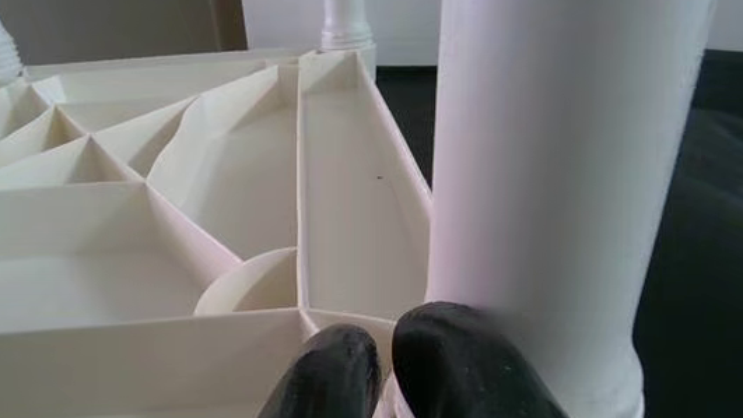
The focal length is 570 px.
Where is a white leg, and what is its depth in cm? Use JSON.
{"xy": [571, 52], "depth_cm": 6.8}
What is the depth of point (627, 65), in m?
0.068
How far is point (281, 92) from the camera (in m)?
0.384
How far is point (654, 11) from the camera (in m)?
0.066
